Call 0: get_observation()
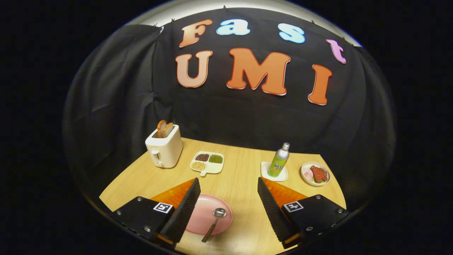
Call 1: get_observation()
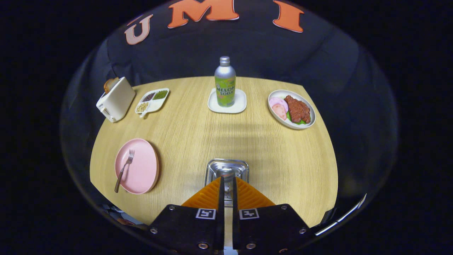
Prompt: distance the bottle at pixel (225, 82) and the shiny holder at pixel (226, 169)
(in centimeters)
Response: 25.7 centimetres

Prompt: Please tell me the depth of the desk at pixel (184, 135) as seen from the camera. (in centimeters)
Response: 34.0 centimetres

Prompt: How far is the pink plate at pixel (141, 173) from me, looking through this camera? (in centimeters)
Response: 25.8 centimetres

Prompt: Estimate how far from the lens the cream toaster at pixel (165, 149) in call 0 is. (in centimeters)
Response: 44.1 centimetres

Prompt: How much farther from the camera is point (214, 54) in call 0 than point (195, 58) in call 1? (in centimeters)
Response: 8.7 centimetres

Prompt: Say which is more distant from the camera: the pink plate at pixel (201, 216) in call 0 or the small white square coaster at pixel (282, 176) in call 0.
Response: the small white square coaster

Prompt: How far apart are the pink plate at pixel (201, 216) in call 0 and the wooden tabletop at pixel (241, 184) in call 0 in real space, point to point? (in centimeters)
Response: 22.7 centimetres

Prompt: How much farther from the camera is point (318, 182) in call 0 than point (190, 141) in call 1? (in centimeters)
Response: 5.1 centimetres

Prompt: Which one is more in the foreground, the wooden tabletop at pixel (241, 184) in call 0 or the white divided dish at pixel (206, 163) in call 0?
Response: the wooden tabletop

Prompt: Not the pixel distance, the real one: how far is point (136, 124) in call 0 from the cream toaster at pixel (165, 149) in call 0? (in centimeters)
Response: 62.1 centimetres

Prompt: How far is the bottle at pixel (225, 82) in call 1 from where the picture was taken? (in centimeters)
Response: 28.8 centimetres

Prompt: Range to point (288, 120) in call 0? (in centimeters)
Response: 65.5 centimetres

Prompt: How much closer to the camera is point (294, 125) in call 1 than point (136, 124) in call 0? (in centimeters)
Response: 43.9 centimetres

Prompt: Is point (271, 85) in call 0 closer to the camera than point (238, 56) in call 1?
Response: nope

